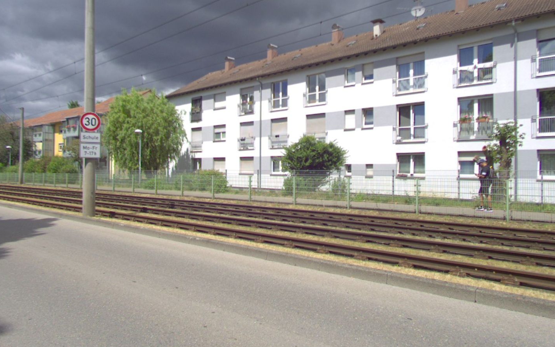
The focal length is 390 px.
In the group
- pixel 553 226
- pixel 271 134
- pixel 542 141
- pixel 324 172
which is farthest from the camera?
pixel 271 134

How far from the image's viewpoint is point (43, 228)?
32.4 ft

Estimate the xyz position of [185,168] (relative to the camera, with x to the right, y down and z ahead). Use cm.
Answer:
(-879, -45, 3699)

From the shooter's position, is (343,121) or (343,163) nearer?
(343,163)

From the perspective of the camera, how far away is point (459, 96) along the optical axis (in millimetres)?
20323

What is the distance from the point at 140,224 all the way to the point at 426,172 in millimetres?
15909

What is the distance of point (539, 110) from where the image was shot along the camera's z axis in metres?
18.3

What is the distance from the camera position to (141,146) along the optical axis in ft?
102

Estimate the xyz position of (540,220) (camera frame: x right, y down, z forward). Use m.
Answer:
(7.06, 1.23, 10.59)

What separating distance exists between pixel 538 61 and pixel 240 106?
2057 centimetres

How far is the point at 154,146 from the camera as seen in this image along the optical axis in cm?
3186

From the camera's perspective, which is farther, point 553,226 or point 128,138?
point 128,138

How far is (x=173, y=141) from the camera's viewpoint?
32406mm

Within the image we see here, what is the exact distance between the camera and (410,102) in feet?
72.4

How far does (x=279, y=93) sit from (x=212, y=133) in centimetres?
714

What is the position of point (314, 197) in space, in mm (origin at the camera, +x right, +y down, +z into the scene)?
(1688, 1095, 18120)

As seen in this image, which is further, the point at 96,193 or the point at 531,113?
the point at 96,193

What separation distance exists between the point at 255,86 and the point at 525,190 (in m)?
19.5

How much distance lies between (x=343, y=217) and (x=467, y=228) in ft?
12.1

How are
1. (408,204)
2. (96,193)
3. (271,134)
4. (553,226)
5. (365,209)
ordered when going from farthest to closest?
(271,134) > (96,193) > (365,209) > (408,204) > (553,226)

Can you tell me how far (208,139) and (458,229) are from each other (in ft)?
88.4

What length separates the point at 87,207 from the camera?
1740cm

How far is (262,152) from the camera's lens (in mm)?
30013
